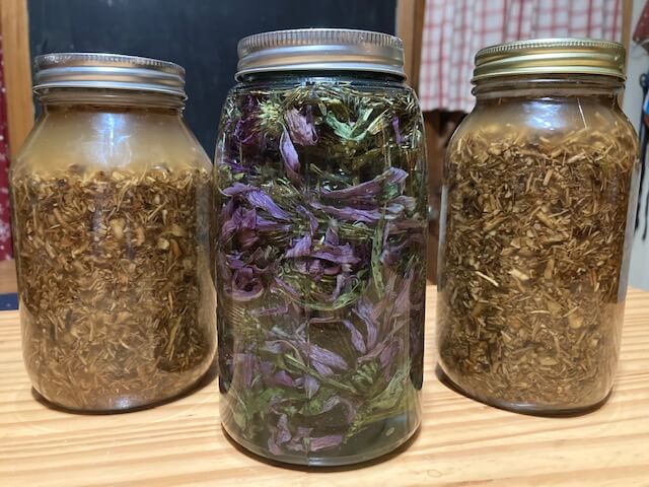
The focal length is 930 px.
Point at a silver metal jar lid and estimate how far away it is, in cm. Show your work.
Location: (320, 51)
Edge pixels: (237, 51), (402, 51)
Span in pixels = 402 − 237 = 165 px
Physical span ≈ 7.0 cm
Distance from the camera = focal length × physical span / span in pixels = 930 × 7.0 / 165 = 39.5 cm
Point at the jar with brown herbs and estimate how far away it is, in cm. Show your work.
Location: (537, 228)
Edge pixels: (525, 411), (553, 40)
Span in pixels = √((553 − 525)² + (411 − 40)²) = 372 px
Physical span ≈ 18.2 cm
Distance from the camera = focal length × physical span / span in pixels = 930 × 18.2 / 372 = 45.5 cm
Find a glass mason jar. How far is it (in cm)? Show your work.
Location: (321, 249)
Edge pixels: (321, 29), (321, 462)
Span in pixels = 462 − 29 = 433 px
Physical span ≈ 18.9 cm
Distance from the camera = focal length × physical span / span in pixels = 930 × 18.9 / 433 = 40.6 cm
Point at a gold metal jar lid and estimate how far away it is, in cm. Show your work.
Location: (551, 59)
Edge pixels: (476, 61), (624, 55)
Span in pixels = √((624 − 476)² + (61 − 55)²) = 148 px
Physical span ≈ 7.0 cm
Distance from the camera = focal length × physical span / span in pixels = 930 × 7.0 / 148 = 44.0 cm
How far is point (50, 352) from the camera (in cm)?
46.4
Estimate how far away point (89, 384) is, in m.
0.463
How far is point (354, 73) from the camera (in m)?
0.400
